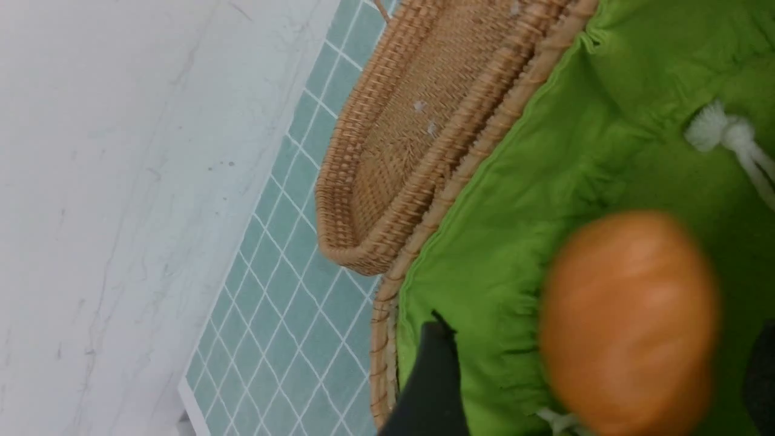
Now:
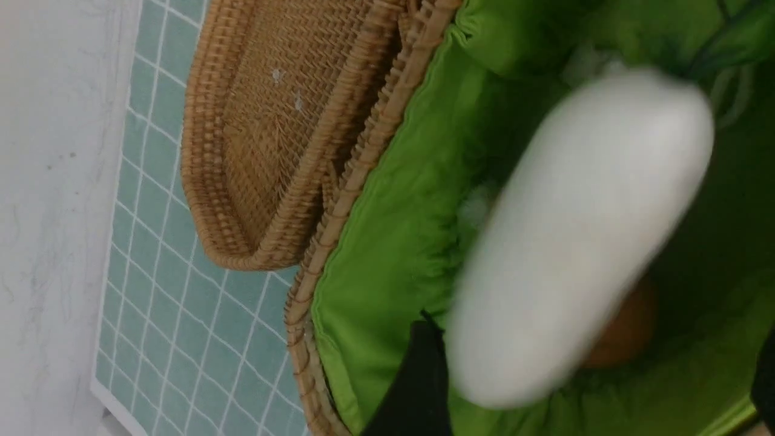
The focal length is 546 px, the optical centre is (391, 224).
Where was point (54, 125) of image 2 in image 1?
[225, 134]
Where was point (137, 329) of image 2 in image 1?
[236, 336]
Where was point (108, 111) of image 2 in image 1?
[269, 134]
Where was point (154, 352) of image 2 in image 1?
[243, 360]
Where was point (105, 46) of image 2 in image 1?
[283, 78]
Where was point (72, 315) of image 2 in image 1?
[186, 310]
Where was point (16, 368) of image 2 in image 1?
[126, 344]
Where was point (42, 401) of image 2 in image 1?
[136, 385]
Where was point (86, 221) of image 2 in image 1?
[224, 227]
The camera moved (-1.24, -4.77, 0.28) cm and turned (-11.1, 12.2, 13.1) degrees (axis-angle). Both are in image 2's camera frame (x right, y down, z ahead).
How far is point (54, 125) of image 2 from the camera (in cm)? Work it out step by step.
Match in image 1: (225, 134)
Lens distortion: small
Without the rotation = (225, 134) rotated by (11.1, -12.2, -13.1) degrees = (43, 67)
Disparity in y = 67 - 125 = -58 px
Pixels from centre = 67 - 224 = -157 px
Depth = (focal length * move down - pixels from centre * move ahead) / disparity = (546 * (-4.77) - (-157) * 0.28) / (-58) = (-2604.42 - (-43.96)) / (-58) = -2560.46 / (-58) = 44.1 cm
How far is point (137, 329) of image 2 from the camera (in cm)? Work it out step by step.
Match in image 1: (236, 336)
Lens distortion: small
Without the rotation = (236, 336) rotated by (11.1, -12.2, -13.1) degrees = (127, 281)
Disparity in y = 281 - 329 = -48 px
Pixels from centre = 281 - 224 = 57 px
Depth = (focal length * move down - pixels from centre * move ahead) / disparity = (546 * (-4.77) - 57 * 0.28) / (-48) = (-2604.42 - 15.96) / (-48) = -2620.38 / (-48) = 54.6 cm
